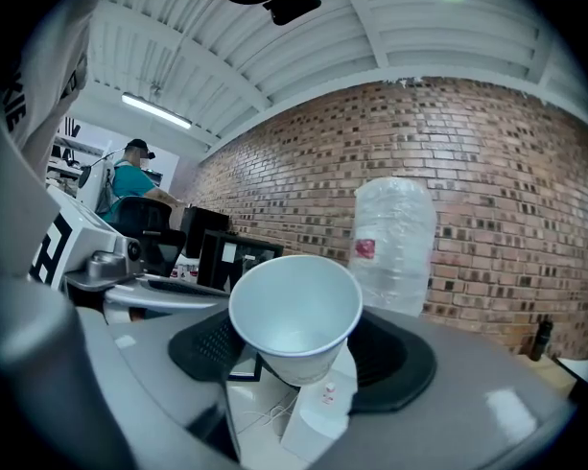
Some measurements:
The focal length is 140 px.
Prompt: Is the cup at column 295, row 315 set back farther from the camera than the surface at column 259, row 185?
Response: no

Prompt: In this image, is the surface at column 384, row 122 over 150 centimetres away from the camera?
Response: no

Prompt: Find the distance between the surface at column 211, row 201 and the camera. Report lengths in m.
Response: ~1.875 metres

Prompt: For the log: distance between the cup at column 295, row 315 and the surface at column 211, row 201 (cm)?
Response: ~219.0 centimetres

